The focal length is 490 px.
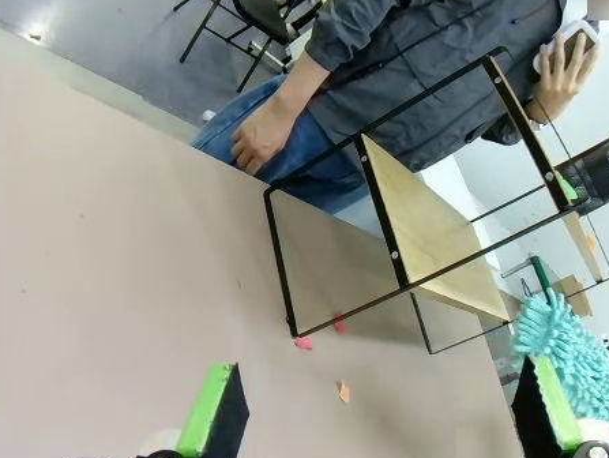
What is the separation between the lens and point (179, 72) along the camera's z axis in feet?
6.263

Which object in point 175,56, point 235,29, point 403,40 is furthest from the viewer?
point 235,29

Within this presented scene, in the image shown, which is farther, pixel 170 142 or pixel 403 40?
pixel 403 40

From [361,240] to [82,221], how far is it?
0.537 m

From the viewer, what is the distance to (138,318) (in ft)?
1.336

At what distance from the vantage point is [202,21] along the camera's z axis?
2042mm

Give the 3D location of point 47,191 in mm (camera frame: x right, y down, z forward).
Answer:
(-221, -32, 384)

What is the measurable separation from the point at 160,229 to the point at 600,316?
126.35 inches

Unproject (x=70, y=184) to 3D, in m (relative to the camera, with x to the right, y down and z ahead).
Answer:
(-0.211, -0.040, 0.409)

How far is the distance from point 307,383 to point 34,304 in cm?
32.3

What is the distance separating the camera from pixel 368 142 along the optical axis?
59.2cm

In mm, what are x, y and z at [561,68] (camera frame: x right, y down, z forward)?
(378, -239, 635)

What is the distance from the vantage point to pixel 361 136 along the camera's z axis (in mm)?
594

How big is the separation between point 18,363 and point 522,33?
2.380 feet

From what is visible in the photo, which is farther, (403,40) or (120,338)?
(403,40)

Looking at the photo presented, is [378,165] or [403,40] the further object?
[403,40]

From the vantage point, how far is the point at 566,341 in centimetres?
50.4

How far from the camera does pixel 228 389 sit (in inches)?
4.99

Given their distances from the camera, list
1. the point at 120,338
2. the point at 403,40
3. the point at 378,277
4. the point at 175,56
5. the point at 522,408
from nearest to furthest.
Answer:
1. the point at 522,408
2. the point at 120,338
3. the point at 403,40
4. the point at 378,277
5. the point at 175,56

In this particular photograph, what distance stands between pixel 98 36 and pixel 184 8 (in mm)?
692

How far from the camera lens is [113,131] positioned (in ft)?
1.584

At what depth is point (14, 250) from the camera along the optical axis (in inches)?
13.18

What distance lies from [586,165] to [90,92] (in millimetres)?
1402
